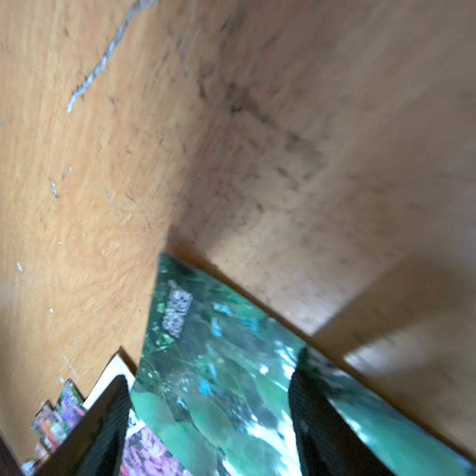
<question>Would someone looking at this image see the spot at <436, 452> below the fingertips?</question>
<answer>Yes.</answer>
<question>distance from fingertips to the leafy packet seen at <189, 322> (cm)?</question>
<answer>Around 2.7 centimeters.</answer>
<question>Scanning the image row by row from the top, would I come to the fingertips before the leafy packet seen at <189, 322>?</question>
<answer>No.</answer>
